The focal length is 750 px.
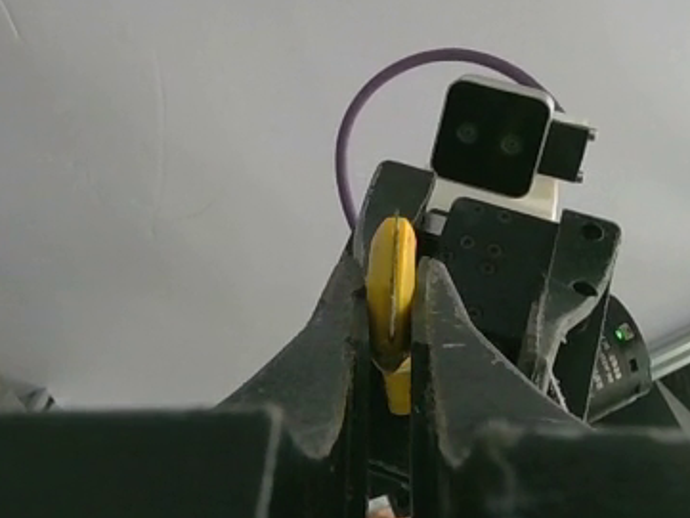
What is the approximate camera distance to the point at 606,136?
2.745 ft

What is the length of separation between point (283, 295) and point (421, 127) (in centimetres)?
24.1

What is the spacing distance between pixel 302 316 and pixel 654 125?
46.4 cm

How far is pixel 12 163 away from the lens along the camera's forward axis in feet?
2.501

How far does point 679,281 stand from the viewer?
0.919 metres

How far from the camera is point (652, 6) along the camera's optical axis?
31.11 inches

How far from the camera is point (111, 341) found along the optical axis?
843 mm

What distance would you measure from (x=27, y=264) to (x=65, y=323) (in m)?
0.076

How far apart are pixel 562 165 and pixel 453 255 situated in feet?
0.216

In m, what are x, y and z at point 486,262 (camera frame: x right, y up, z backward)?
(0.049, -0.001, -0.256)

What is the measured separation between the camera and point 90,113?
757mm

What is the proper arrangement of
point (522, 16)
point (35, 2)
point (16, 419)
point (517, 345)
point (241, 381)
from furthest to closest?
point (241, 381) → point (522, 16) → point (35, 2) → point (517, 345) → point (16, 419)

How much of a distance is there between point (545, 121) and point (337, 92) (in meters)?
0.518

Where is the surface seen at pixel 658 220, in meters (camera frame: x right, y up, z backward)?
(0.382, 0.046, -0.884)

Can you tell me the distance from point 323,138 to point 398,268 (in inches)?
27.10

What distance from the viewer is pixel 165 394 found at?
875 millimetres

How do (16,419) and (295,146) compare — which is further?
(295,146)

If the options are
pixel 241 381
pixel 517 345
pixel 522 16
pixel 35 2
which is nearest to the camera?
pixel 517 345

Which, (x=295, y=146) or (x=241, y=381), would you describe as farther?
(x=241, y=381)

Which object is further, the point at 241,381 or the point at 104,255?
the point at 241,381

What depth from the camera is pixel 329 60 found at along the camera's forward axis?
2.518ft

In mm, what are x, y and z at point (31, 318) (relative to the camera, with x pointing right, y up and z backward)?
(-327, -60, -820)

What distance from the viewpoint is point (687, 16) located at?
2.622 ft
